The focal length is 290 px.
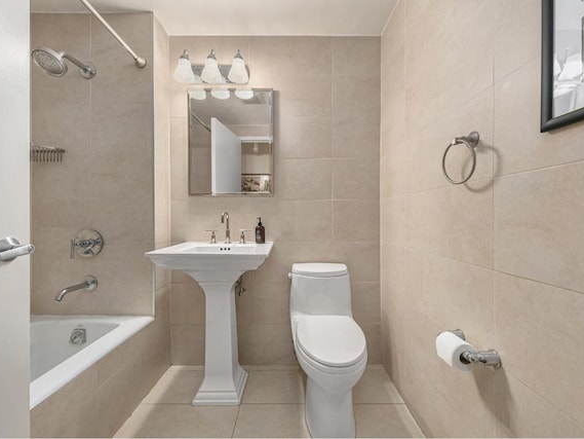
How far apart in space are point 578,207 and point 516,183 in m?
0.19

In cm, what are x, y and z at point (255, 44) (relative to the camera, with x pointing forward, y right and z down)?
(204, -26, -122)

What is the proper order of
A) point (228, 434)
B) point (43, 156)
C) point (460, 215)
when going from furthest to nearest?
point (43, 156), point (228, 434), point (460, 215)

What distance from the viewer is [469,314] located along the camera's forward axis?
102 centimetres

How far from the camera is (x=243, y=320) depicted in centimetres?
207

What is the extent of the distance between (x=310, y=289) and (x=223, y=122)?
129 centimetres

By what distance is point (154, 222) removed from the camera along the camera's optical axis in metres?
1.86

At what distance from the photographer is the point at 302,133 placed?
205 cm

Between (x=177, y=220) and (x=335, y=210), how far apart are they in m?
1.13

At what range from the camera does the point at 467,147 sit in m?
1.03

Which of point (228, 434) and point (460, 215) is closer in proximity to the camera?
point (460, 215)

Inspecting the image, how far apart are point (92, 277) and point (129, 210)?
1.56 ft

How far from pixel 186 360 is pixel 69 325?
75 cm

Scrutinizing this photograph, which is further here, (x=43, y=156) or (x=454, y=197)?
(x=43, y=156)

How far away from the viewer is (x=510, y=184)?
83 centimetres

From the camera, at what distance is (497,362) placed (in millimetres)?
871

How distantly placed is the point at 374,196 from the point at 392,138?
427mm

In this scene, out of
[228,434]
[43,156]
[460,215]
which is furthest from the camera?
[43,156]

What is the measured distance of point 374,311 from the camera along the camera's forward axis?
6.76 feet

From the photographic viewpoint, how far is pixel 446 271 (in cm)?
117

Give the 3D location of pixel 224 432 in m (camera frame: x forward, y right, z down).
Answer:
(1.44, -0.33, 1.05)

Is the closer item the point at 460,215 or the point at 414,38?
the point at 460,215

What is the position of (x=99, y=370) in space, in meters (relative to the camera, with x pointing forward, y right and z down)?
(1.32, -0.86, 0.68)
